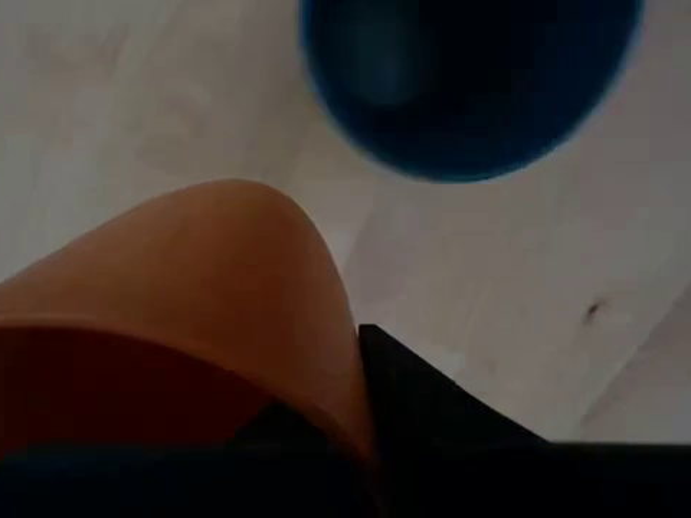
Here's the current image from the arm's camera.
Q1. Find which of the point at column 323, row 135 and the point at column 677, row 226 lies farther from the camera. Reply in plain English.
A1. That's the point at column 677, row 226.

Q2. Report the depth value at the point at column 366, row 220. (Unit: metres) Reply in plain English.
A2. It's about 0.227 m away.

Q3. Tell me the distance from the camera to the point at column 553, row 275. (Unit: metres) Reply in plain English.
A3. About 0.252 m from the camera.

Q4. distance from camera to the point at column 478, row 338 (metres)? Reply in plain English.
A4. It's 0.255 m away.

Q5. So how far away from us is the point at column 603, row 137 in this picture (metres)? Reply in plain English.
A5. The camera is 0.236 m from the point at column 603, row 137.

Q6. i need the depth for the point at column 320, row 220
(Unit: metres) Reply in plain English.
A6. 0.223 m from the camera.

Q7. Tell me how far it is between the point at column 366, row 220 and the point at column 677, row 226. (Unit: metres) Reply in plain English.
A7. Best guess: 0.165 m.

